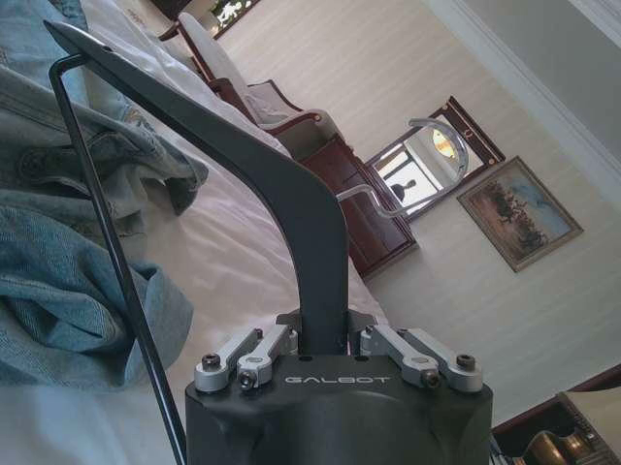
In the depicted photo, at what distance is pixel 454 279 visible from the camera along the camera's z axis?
3279 mm

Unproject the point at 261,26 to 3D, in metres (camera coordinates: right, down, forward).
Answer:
(-0.497, -2.306, 4.178)

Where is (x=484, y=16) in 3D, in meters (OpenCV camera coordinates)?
(1.546, -1.890, 3.263)

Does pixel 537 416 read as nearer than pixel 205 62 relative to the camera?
Yes

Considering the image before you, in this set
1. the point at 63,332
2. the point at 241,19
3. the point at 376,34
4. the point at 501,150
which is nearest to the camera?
the point at 63,332

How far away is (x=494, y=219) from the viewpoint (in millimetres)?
3218

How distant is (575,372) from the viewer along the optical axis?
2.913 metres

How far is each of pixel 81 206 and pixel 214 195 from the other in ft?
1.327

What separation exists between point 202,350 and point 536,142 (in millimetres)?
3547

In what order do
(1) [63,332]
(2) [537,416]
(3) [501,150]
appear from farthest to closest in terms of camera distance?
1. (3) [501,150]
2. (2) [537,416]
3. (1) [63,332]

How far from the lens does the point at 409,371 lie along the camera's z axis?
4.73 inches

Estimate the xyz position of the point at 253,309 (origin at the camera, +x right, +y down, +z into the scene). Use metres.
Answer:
(-0.082, 0.118, 0.593)

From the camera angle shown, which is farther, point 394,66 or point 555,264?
point 394,66

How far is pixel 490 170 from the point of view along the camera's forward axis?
10.725 feet

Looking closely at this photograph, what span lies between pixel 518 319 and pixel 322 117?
2295 mm

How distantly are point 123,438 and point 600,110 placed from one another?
3510 mm

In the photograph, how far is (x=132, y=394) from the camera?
0.314 meters

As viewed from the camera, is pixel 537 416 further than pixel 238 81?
No

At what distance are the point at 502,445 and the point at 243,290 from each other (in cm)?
315.8

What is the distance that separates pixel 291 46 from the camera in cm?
403.3

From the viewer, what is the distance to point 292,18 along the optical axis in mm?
4061

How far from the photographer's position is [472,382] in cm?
11.6

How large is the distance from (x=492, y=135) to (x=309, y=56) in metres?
1.990
